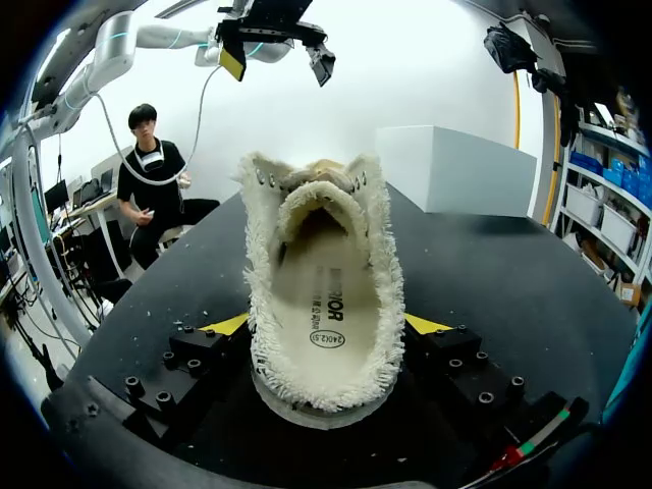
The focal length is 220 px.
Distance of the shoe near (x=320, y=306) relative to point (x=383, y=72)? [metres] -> About 1.678 metres apart.
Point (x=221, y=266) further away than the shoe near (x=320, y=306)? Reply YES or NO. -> YES.
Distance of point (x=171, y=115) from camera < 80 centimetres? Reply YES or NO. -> NO.
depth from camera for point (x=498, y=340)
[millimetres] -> It's about 103 millimetres away.
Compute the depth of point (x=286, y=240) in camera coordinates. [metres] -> Close to 0.142 metres.
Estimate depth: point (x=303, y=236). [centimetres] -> That's 15.2 centimetres.
